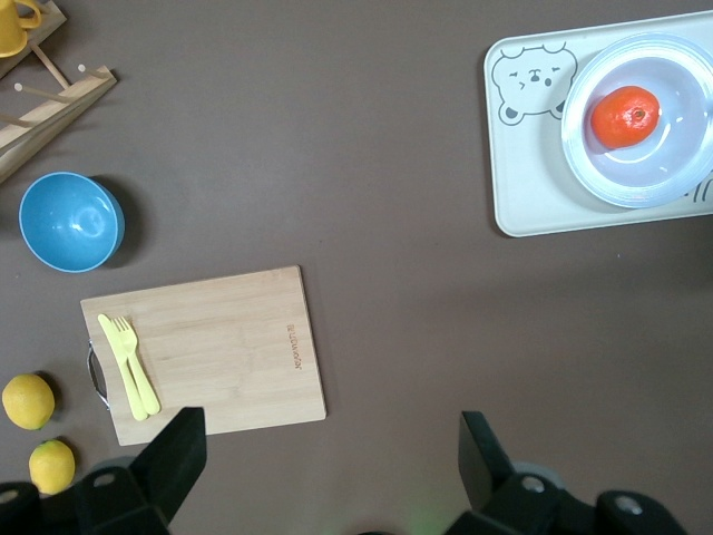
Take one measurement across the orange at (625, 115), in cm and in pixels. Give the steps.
True size ≈ 7.2 cm
Edge pixels: (612, 93), (640, 141)
Size in the image = √((640 − 612)² + (141 − 93)²) = 56 px
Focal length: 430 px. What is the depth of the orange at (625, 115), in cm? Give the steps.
Depth = focal length × true size ÷ size in the image = 430 × 7.2 ÷ 56 = 55.3 cm
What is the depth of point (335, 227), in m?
0.623
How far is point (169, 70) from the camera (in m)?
0.591
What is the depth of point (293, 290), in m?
0.625
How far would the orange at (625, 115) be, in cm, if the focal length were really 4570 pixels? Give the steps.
Depth = focal length × true size ÷ size in the image = 4570 × 7.2 ÷ 56 = 587.6 cm
